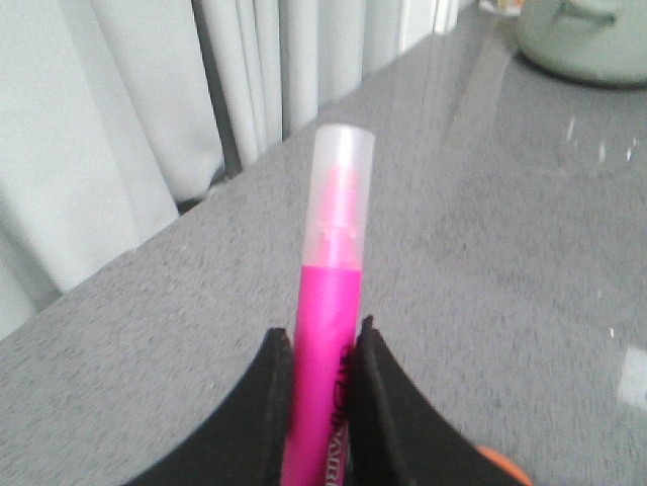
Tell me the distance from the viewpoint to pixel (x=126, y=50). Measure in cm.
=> 42.3 cm
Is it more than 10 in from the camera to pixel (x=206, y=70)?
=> Yes
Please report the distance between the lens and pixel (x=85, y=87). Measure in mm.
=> 348 mm
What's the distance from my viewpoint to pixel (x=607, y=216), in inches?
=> 19.7 in
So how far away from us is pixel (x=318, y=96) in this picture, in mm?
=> 698 mm
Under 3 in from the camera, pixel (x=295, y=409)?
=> No
